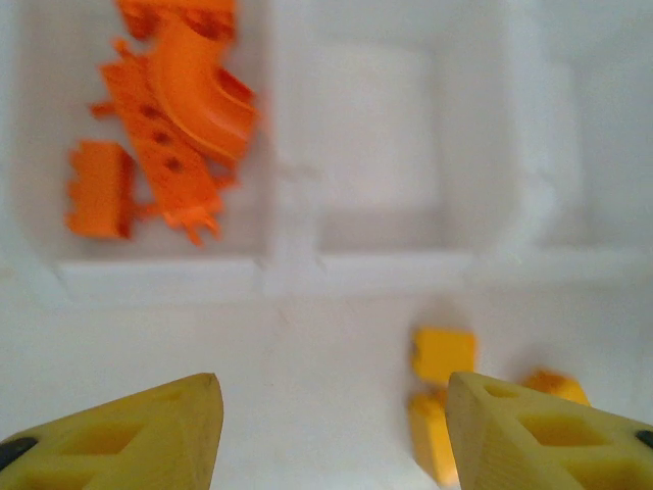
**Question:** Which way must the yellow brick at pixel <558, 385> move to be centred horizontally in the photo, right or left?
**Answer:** Left.

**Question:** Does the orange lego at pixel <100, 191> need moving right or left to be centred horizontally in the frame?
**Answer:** Right.

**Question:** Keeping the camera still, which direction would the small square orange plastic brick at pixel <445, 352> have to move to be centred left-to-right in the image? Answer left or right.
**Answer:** Left.

